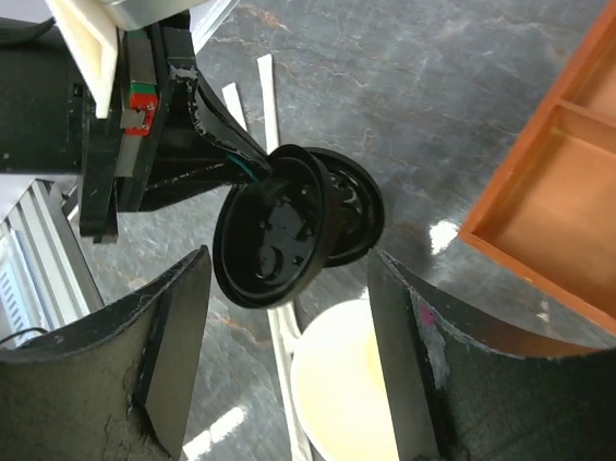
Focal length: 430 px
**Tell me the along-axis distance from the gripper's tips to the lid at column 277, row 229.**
Roughly 6.7 cm.

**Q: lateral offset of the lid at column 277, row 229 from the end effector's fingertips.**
Left 0.7 cm.

